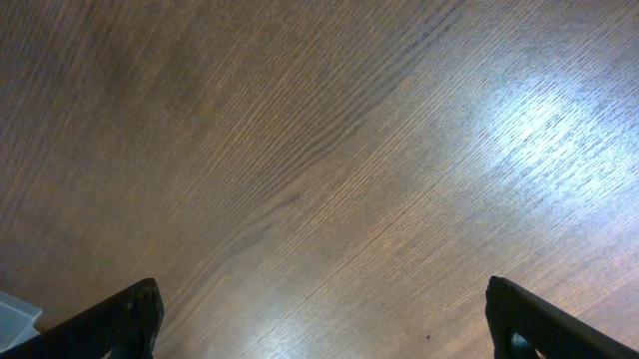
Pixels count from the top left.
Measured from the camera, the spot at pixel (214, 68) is 9 inches away.
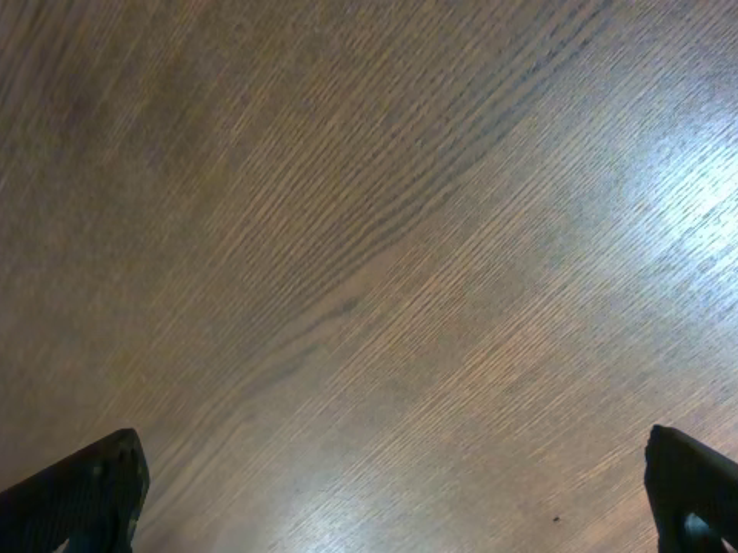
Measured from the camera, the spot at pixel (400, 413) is 11 inches away.
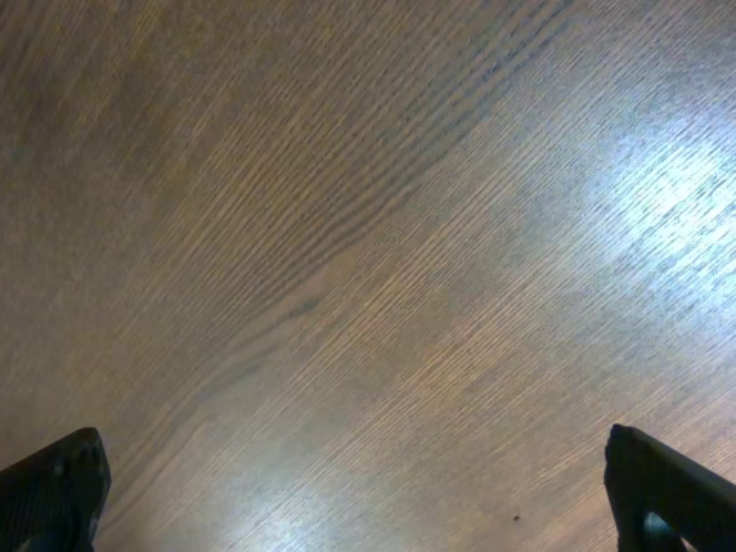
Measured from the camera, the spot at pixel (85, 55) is 8 inches away.
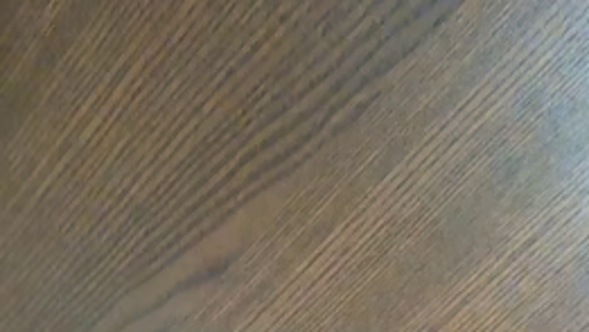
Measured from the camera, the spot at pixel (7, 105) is 9 inches away.
